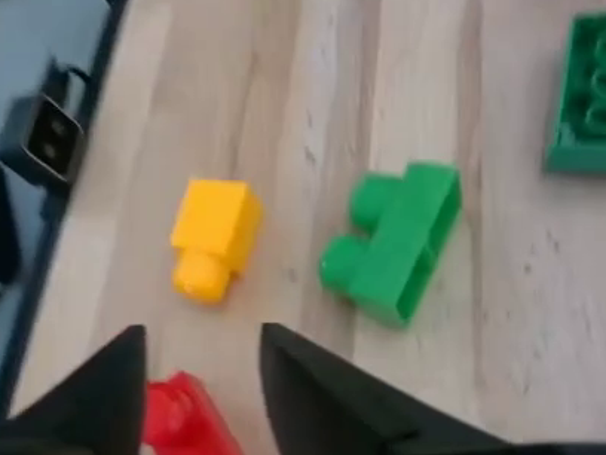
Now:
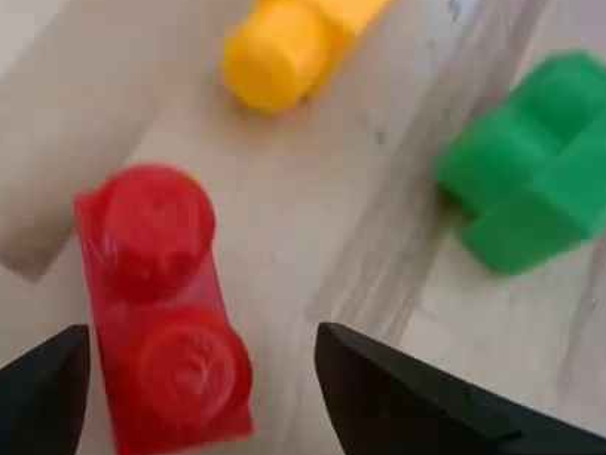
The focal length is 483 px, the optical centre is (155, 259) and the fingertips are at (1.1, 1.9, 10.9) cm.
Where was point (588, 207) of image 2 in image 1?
[388, 289]
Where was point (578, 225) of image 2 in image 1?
[386, 302]
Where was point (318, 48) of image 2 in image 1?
[215, 265]
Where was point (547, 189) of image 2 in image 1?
[360, 287]
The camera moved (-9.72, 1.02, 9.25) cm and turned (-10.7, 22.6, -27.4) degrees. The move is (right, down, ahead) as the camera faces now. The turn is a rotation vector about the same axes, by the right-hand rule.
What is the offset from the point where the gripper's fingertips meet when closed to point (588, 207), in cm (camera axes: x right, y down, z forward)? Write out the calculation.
In image 1: (388, 289)
Lens distortion: small
Without the rotation = (388, 289) rotated by (10.7, -22.6, 27.4) degrees = (172, 253)
Parallax in x = 172 − 588 = -416 px
Pixels from centre = 172 − 155 = 17 px
Depth = (focal length × move right − pixels from centre × move ahead) ÷ parallax = (483 × (-9.72) − 17 × 9.25) ÷ (-416) = (-4694.76 − 157.25) ÷ (-416) = -4852.01 ÷ (-416) = 11.7 cm
Right of the camera ≈ 10.7 cm
Down from the camera ≈ -1.3 cm
Offset = (right, down, depth) − fingertips = (10.7, -1.3, 11.7) − (1.1, 1.9, 10.9) = (9.6, -3.2, 0.8) cm
Between the fingers? no
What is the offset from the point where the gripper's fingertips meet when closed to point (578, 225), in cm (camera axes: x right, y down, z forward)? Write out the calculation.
In image 1: (386, 302)
Lens distortion: small
Without the rotation = (386, 302) rotated by (10.7, -22.6, 27.4) degrees = (165, 263)
Parallax in x = 165 − 578 = -413 px
Pixels from centre = 165 − 155 = 10 px
Depth = (focal length × move right − pixels from centre × move ahead) ÷ parallax = (483 × (-9.72) − 10 × 9.25) ÷ (-413) = (-4694.76 − 92.5) ÷ (-413) = -4787.26 ÷ (-413) = 11.6 cm
Right of the camera = (x − centre x) × depth ÷ focal length = (578 − 155) × 11.6 ÷ 483 = 10.2 cm
Down from the camera = (y − centre y) × depth ÷ focal length = (225 − 259) × 11.6 ÷ 483 = -0.8 cm
Offset = (right, down, depth) − fingertips = (10.2, -0.8, 11.6) − (1.1, 1.9, 10.9) = (9.1, -2.7, 0.7) cm
Between the fingers? no
